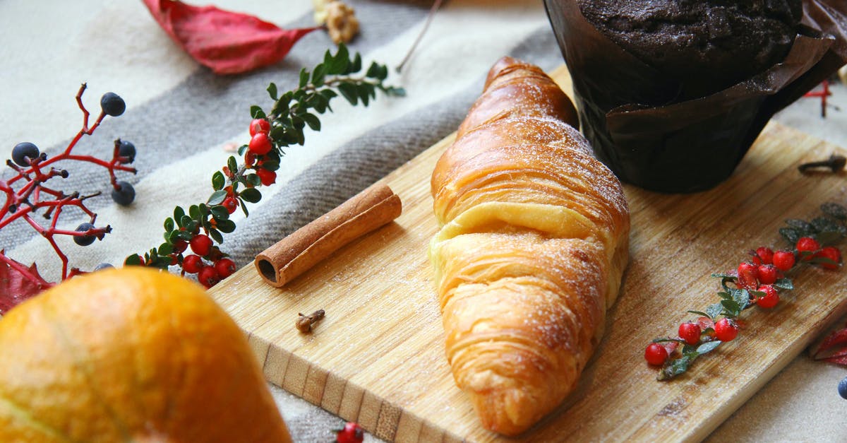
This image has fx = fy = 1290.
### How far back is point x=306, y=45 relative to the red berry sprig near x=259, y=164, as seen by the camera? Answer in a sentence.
The front-to-back separation from the red berry sprig near x=259, y=164 back to point x=306, y=45 is 0.14 m.

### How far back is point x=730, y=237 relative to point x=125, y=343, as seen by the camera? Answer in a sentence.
The front-to-back separation from point x=125, y=343 back to point x=730, y=237 is 0.14 m.

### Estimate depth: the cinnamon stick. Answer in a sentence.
From where the picture was taken, the cinnamon stick is about 0.49 m away.

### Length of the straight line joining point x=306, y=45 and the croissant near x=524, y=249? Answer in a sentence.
Measured in 3D, the distance from point x=306, y=45 to the croissant near x=524, y=249 is 0.24 m.

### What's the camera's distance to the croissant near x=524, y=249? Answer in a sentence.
The distance between the lens and the croissant near x=524, y=249 is 0.44 m.

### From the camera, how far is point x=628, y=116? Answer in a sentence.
Seen from the camera, point x=628, y=116 lies at a depth of 0.49 m.

